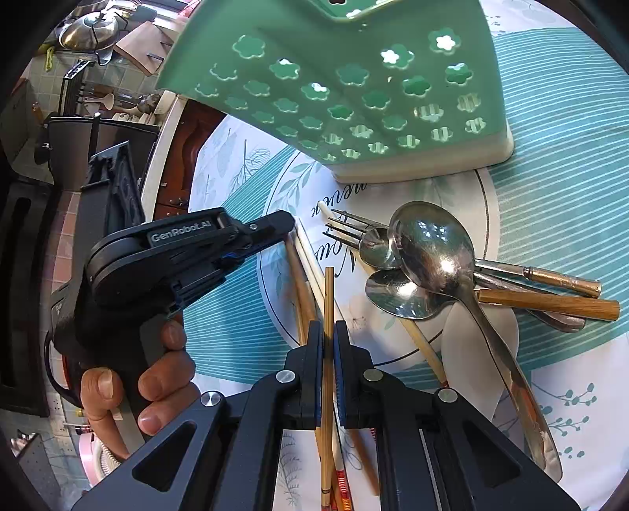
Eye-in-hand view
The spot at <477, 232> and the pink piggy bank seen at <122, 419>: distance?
Not found.
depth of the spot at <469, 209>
Roughly 104 millimetres.
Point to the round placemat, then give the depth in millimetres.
<488, 196>, 98 millimetres
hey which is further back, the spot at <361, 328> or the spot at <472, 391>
The spot at <361, 328>.
